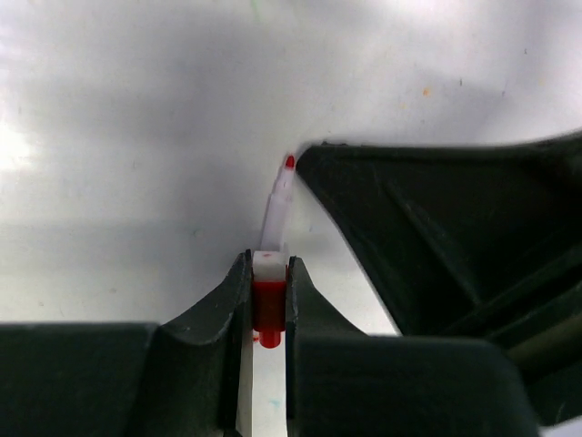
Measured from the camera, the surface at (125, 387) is 1.4 in away.
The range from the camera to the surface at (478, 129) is 7.5 in.
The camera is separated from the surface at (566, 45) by 7.6 in.
